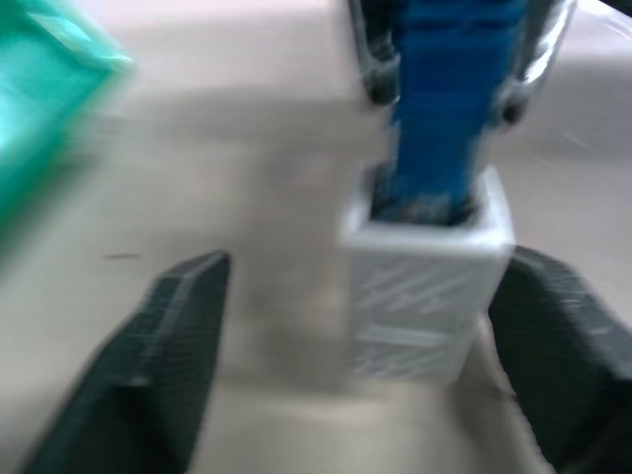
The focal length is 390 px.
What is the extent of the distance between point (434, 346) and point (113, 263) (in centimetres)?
9.5

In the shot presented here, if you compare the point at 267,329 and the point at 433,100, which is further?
the point at 267,329

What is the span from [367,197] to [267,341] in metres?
0.047

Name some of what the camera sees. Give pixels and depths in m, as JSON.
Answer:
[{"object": "white coupler", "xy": [427, 280], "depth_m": 0.073}]

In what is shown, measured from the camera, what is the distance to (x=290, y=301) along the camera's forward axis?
10.6cm

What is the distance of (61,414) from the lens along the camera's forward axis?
0.057 meters

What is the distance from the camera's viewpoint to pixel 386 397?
0.296 ft

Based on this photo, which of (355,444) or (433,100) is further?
(355,444)

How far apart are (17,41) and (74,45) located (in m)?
0.022

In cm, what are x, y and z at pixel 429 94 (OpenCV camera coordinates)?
(1.8, -2.3, 6.2)

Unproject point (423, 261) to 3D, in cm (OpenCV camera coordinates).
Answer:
(1.9, 0.4, 7.1)

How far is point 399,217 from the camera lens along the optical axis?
0.236 feet

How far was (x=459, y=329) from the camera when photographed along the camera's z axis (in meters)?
0.081

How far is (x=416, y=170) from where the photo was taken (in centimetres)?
6.9

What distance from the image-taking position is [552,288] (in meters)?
0.070

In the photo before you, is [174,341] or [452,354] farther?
[452,354]

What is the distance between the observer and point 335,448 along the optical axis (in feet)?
0.271

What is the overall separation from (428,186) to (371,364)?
0.046 metres
